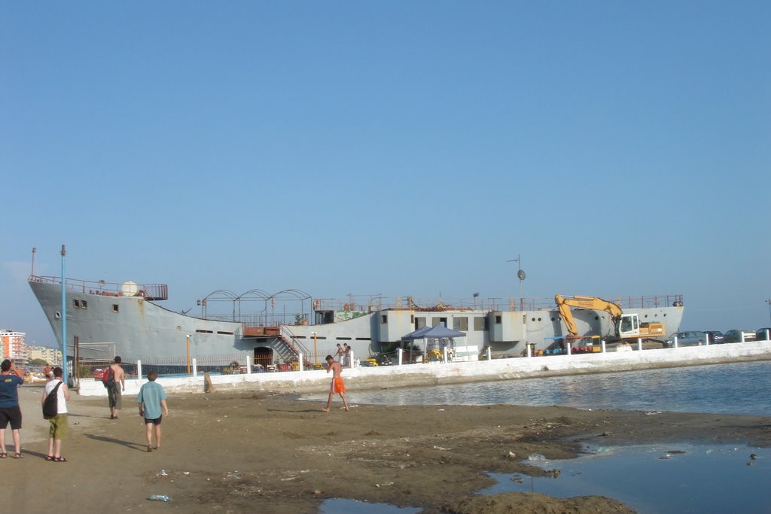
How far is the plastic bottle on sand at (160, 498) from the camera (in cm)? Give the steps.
Edges: (148, 497), (170, 499)
Physical span: about 29.0 cm
Apparent span = sqrt((170 - 148)^2 + (499 - 497)^2) = 22 px
Focal length: about 730 px
Distance from the camera = focal length * physical span / apparent span = 730 * 29.0 / 22 = 962.3 cm
